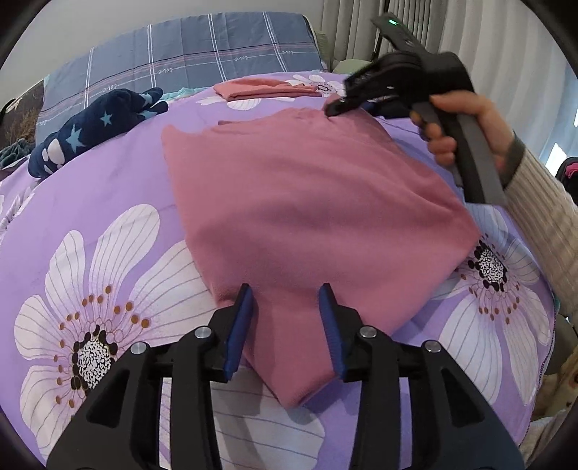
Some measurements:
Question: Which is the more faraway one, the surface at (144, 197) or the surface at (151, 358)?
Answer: The surface at (144, 197) is the more distant one.

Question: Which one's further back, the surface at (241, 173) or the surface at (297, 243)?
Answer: That would be the surface at (241, 173).

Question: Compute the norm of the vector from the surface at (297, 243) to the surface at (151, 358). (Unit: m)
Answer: About 0.097 metres apart.

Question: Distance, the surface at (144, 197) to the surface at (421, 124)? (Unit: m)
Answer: roughly 0.262 metres

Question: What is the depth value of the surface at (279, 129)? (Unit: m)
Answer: It's about 0.227 metres away.

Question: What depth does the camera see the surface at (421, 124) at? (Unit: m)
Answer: 0.160 metres.

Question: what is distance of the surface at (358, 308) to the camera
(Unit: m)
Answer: I'd estimate 0.110 metres.

